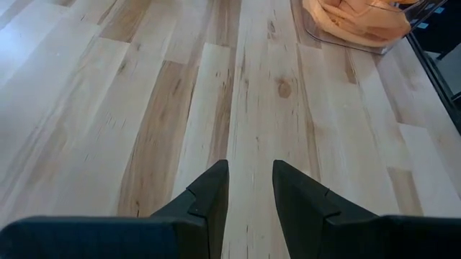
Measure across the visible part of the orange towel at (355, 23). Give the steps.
Actual size ≈ 13.2 cm
Opposite edges: (316, 23), (408, 23)
Size in pixels = 408 − 316 = 92 px
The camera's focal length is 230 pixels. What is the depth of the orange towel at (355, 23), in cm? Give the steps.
Depth = focal length × actual size ÷ size in pixels = 230 × 13.2 ÷ 92 = 33.0 cm
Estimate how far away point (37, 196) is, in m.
0.18
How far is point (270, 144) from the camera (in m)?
0.25
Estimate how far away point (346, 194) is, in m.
0.23
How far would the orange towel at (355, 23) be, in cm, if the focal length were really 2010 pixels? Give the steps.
Depth = focal length × actual size ÷ size in pixels = 2010 × 13.2 ÷ 92 = 288.4 cm
